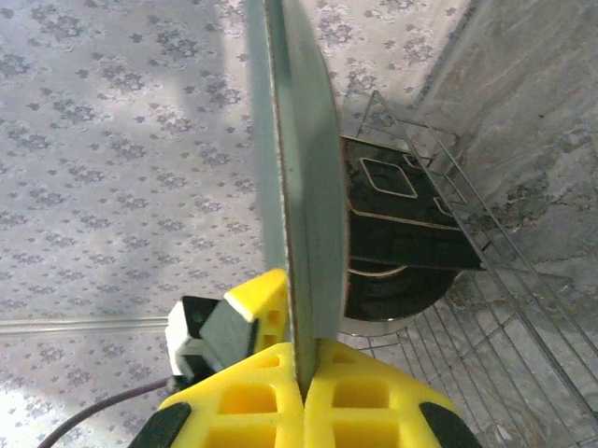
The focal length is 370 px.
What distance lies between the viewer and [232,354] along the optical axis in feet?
0.666

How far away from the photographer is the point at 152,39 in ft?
1.455

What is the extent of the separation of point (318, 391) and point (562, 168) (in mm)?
388

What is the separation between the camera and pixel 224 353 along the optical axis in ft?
0.684

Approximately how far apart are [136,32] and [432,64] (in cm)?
40.6

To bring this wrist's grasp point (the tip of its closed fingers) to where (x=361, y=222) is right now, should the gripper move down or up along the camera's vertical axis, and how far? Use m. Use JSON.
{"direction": "up", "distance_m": 0.037}

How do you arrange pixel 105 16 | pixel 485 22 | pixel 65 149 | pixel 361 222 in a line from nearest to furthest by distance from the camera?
pixel 361 222, pixel 105 16, pixel 485 22, pixel 65 149

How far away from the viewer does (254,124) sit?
0.565 metres

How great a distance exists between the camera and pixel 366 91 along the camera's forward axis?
0.555m

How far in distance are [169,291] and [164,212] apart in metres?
0.287

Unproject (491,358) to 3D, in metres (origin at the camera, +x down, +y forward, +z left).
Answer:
(0.156, 0.420, -0.223)

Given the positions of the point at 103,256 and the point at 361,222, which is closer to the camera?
the point at 361,222

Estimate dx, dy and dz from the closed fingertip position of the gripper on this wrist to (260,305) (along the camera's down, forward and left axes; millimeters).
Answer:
(9, 108, 23)

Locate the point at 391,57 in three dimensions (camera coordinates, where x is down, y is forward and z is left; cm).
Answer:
(-24.0, 52.0, -13.1)

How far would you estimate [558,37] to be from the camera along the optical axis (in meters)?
0.359

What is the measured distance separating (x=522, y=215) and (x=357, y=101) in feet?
0.966

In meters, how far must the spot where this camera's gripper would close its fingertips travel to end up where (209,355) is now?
0.155

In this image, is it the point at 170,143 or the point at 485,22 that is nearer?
the point at 485,22

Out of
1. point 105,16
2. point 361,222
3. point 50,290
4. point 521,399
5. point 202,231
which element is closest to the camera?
point 361,222

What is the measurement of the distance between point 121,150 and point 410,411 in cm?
59.3

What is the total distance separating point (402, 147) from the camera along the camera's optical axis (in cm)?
60.5

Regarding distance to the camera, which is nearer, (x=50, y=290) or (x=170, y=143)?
(x=170, y=143)

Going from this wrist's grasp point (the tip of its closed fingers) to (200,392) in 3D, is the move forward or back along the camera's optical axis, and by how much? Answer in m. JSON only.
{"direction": "back", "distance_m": 0.026}

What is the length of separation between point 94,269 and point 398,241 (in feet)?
2.217

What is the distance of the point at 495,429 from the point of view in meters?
0.411

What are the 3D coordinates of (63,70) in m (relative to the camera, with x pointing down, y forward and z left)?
(-0.192, 0.450, 0.296)

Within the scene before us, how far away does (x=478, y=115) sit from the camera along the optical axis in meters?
0.451
